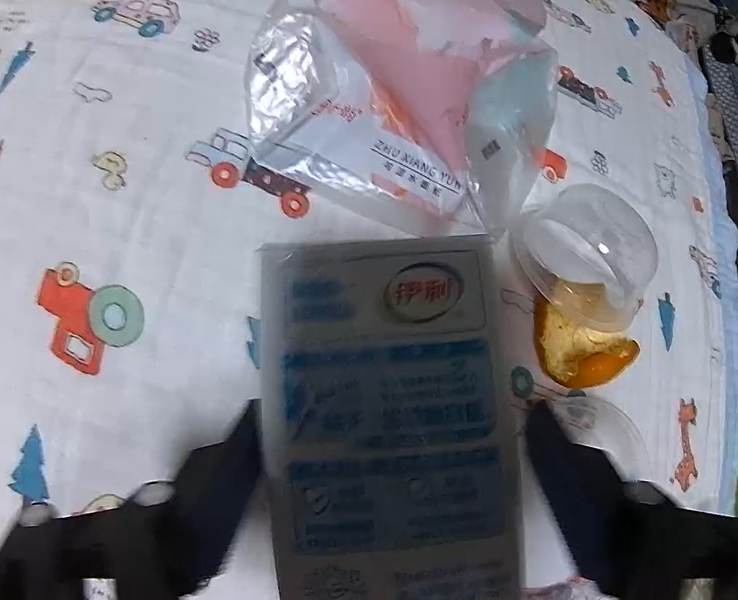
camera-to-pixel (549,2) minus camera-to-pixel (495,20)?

Behind pixel (495,20), at a greater camera distance, sits pixel (549,2), by 11.4 centimeters.

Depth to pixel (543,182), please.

From the lens, pixel (543,182) is about 20.3 centimeters away.

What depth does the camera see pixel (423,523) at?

The distance between the camera and pixel (423,523) comes out to 9.7 centimeters.

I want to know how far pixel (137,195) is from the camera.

Relative to the camera, pixel (137,195) sits at a depth of 14.9 centimeters.

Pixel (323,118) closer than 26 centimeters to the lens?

yes

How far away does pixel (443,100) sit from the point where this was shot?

The estimated depth of pixel (443,100) from the camera is 15.0 centimeters.

